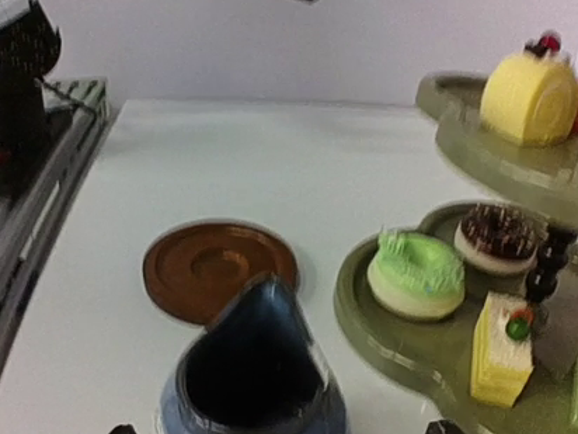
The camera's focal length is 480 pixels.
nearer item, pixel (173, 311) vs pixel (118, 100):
pixel (173, 311)
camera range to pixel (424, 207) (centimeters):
45.0
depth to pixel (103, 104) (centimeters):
61.0
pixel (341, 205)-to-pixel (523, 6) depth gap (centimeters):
19.4
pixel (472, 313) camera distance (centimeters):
32.0
